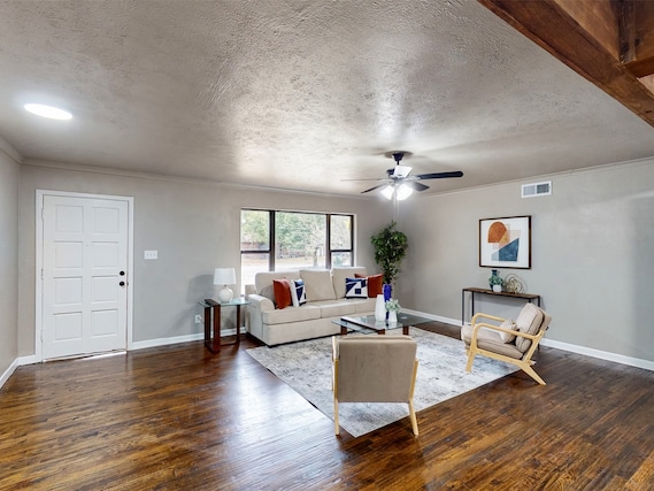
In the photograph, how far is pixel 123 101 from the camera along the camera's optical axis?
232cm

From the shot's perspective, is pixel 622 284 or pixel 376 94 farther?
pixel 622 284

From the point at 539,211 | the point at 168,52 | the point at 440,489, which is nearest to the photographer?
the point at 168,52

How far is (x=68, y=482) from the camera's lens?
1976 millimetres

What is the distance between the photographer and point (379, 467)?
87.3 inches

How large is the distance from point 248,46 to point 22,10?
946 mm

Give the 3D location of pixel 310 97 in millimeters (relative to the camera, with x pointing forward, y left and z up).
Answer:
(2304, 113, 1005)

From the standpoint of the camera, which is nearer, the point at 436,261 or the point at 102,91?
the point at 102,91

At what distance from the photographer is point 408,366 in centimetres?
265

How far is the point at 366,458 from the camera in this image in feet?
7.59

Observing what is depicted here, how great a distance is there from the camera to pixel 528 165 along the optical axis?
169 inches

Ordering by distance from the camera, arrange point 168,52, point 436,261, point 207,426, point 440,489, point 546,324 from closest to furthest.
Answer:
point 168,52 < point 440,489 < point 207,426 < point 546,324 < point 436,261

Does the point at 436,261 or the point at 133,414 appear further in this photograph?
the point at 436,261

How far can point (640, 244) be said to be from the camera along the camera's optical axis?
13.7 ft

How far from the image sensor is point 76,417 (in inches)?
107

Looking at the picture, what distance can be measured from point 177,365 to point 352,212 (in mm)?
4204

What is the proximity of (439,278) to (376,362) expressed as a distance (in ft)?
13.7

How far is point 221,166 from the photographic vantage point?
419 centimetres

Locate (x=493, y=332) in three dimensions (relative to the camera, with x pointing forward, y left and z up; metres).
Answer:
(4.18, -1.99, -1.05)

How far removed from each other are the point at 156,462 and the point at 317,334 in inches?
121

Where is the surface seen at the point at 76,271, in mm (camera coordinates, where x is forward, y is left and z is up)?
(4158, 3165, -334)

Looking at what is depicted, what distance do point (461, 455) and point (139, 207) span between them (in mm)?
4598

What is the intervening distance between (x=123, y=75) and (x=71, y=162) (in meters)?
2.81
